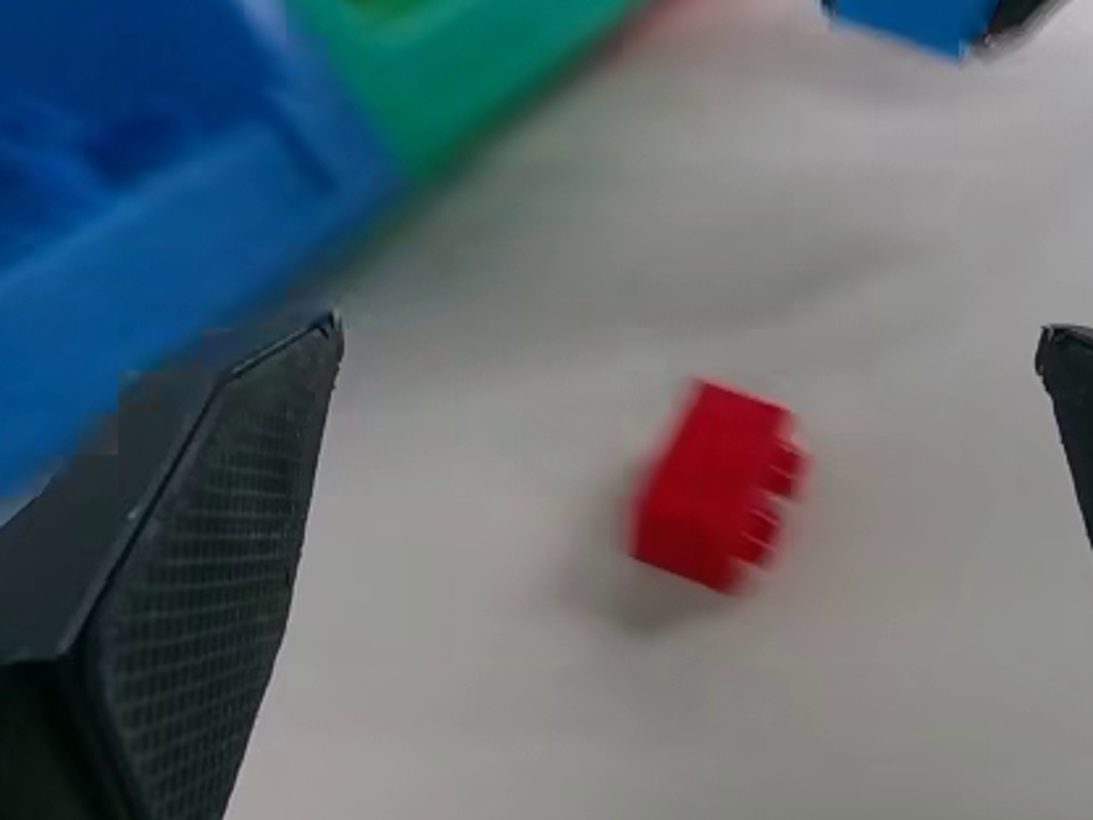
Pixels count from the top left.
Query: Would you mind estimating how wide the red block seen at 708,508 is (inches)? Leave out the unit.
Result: 0.9
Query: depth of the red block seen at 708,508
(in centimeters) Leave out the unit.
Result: 17.7
